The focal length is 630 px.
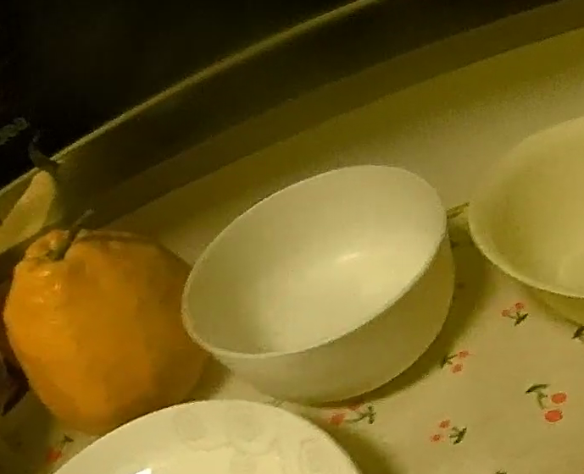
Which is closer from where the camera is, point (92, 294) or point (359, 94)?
point (92, 294)

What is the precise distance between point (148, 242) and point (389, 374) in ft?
0.392

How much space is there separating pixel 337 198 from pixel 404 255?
0.040m

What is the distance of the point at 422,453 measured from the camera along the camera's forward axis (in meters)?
0.199

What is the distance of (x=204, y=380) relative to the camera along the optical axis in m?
0.277

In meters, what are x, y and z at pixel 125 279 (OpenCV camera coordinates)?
(-0.066, 0.016, 0.245)

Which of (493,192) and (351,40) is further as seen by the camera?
(351,40)

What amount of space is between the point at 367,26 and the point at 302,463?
0.644 ft

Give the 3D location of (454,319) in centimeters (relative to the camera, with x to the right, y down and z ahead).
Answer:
(6.4, 3.1, 24.2)

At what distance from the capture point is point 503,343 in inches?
8.78

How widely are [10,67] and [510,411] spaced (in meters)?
0.226

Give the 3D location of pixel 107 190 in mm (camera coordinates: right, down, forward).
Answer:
(-95, -27, 320)

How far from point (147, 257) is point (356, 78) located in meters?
0.124

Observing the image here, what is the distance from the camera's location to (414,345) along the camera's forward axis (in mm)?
214

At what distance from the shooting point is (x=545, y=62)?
0.280 metres

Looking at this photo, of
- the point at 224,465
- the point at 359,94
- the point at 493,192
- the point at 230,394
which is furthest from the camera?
the point at 359,94

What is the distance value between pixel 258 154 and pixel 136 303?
0.333 ft

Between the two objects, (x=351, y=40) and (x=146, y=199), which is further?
(x=146, y=199)

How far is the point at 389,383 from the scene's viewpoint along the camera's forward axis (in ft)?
0.760

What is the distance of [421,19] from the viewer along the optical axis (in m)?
0.278

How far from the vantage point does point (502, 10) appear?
0.269 metres

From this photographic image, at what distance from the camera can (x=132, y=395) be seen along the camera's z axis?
240 millimetres

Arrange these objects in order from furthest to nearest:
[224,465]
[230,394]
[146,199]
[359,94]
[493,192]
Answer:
[146,199], [359,94], [230,394], [493,192], [224,465]
